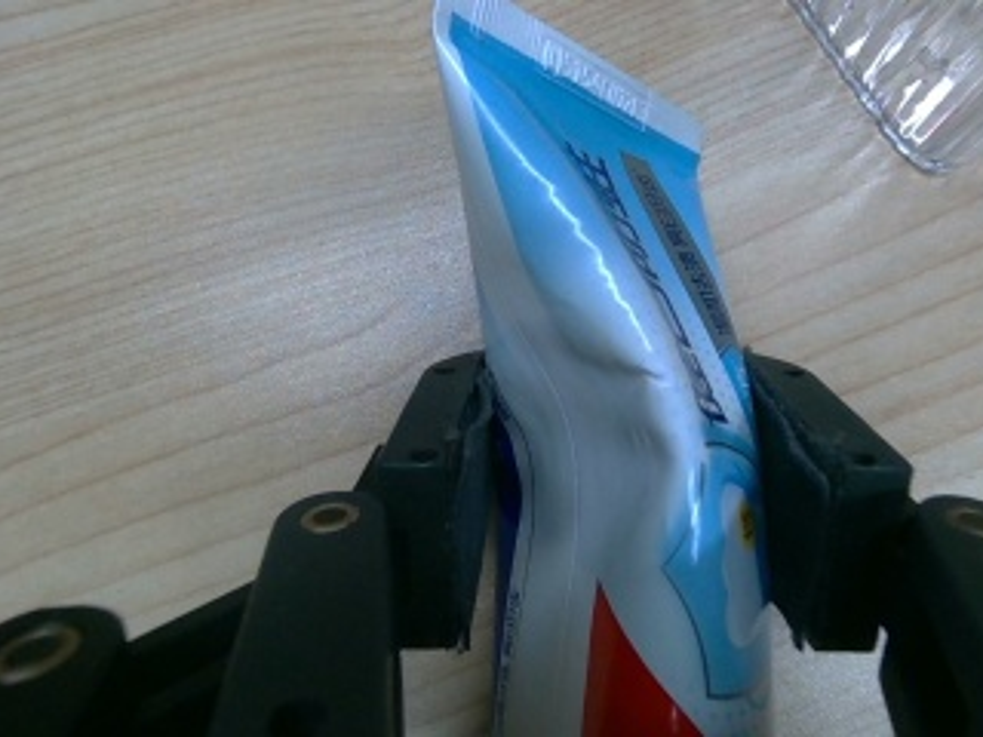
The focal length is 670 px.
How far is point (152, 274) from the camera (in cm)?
12.2
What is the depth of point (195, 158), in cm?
12.5
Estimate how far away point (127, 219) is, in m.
0.124
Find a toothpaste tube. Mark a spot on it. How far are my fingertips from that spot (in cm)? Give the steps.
Where the fingertips would meet: at (604, 413), depth ≈ 11.4 cm
Toothpaste tube: at (634, 584), depth ≈ 7.1 cm
Ahead = object depth - fingertip depth = 7.1 - 11.4 = -4.3 cm
Right of the fingertips ≈ 0.0 cm
Down from the fingertips ≈ 1.5 cm
Total distance = sqrt(ahead^2 + right^2 + down^2) = sqrt((-4.3)^2 + 0.0^2 + 1.5^2) = 4.6 cm
